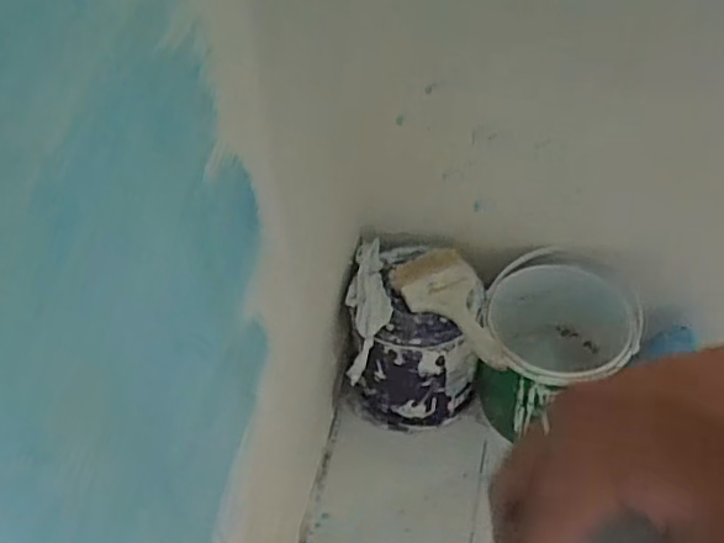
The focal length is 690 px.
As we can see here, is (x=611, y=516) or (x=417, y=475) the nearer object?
(x=611, y=516)

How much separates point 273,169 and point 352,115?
15.5 centimetres

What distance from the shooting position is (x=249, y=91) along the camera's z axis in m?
0.849

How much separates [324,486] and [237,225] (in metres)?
0.506

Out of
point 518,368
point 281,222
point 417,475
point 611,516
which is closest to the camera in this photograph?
point 611,516

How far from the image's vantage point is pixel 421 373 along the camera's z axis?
2.861 feet

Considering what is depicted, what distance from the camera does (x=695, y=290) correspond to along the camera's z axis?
2.998 ft

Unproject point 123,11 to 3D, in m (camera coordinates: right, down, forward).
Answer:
(-0.108, -0.118, 0.314)

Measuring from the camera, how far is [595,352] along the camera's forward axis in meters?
0.978

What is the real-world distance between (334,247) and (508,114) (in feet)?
1.097

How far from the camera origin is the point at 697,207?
82.1 centimetres

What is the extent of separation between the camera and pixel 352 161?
88.6 cm

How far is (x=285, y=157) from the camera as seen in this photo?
0.913 meters

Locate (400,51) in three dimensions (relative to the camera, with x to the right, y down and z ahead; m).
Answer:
(0.040, -0.232, 0.726)

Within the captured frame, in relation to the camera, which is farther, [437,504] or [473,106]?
[437,504]

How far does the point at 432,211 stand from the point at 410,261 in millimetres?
72

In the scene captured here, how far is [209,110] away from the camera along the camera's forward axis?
0.423 metres

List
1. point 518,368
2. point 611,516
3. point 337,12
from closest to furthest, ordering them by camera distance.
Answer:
1. point 611,516
2. point 337,12
3. point 518,368

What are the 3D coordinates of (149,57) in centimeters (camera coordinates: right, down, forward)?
(-10.4, -10.5, 33.7)

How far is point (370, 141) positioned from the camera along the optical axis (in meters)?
0.855

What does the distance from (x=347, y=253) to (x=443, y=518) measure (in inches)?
14.90

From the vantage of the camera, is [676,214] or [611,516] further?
[676,214]

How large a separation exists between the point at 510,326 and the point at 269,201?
0.381 meters
